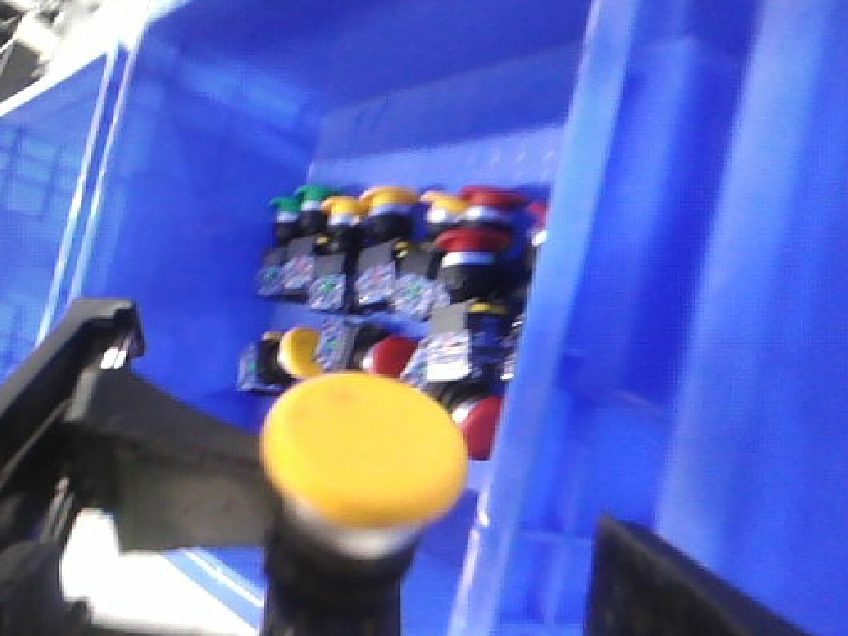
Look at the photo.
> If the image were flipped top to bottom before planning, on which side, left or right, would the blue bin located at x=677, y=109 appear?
right
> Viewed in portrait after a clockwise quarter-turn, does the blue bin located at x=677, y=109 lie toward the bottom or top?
bottom
